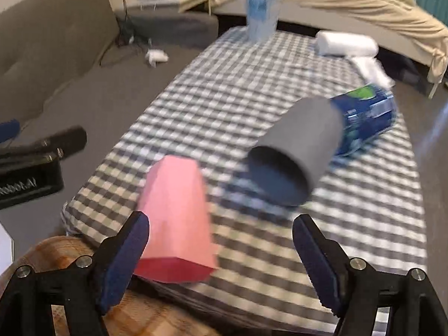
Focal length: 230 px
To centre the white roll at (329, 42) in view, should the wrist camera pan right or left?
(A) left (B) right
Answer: B
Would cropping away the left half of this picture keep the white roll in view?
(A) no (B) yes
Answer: B
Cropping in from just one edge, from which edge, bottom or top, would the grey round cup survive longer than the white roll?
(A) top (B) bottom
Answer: A
